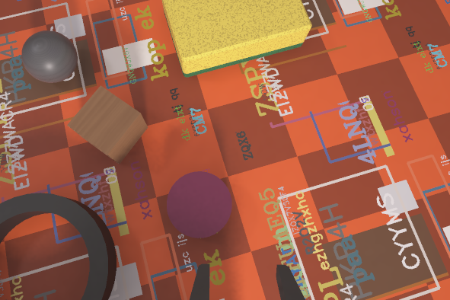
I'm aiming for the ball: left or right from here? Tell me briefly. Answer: For the ball, it's left.
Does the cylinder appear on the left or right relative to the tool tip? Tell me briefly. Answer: The cylinder? left.
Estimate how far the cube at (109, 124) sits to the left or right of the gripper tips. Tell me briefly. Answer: Just about 81 mm to the left.
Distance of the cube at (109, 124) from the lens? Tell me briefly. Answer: The depth is 251 mm.
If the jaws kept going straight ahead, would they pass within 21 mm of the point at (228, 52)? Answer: no
